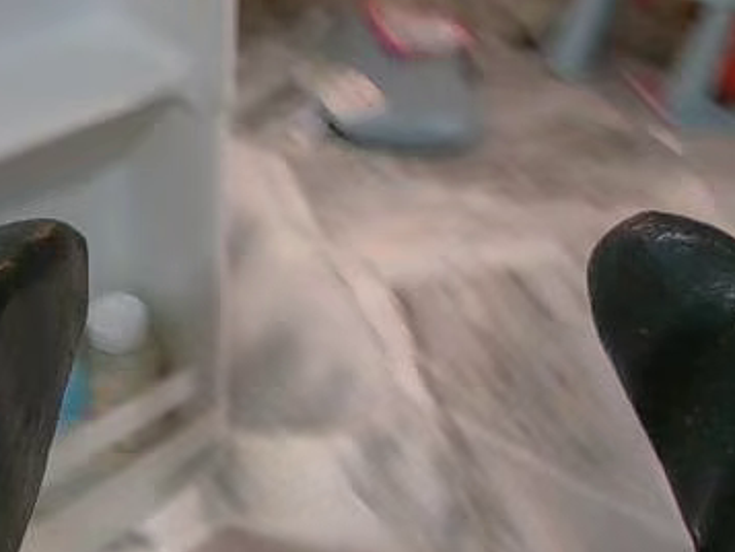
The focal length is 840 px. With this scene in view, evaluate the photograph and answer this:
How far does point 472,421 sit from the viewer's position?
3.651ft

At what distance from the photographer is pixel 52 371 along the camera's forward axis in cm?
8.9

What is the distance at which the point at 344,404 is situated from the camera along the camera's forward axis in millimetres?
1099

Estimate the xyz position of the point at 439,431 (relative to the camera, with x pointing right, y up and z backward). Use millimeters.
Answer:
(88, -196, -1090)

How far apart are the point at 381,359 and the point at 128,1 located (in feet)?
2.441

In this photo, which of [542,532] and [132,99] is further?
[542,532]

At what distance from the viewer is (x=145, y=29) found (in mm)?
501

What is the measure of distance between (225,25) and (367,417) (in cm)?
71.4

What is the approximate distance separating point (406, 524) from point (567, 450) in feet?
0.801

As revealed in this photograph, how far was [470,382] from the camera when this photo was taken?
1.159m

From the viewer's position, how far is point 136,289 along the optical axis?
0.692 m

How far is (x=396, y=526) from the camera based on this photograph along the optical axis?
0.986m

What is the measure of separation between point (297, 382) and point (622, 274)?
102.9 centimetres

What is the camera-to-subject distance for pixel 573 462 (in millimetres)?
1089

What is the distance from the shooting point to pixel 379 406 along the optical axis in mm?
1106

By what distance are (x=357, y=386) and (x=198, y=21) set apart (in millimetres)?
723

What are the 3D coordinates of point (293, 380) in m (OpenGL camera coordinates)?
(-0.100, -0.137, -1.114)

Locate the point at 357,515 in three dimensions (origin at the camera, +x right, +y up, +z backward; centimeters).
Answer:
(-1.4, -27.6, -98.8)

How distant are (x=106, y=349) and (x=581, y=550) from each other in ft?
2.015
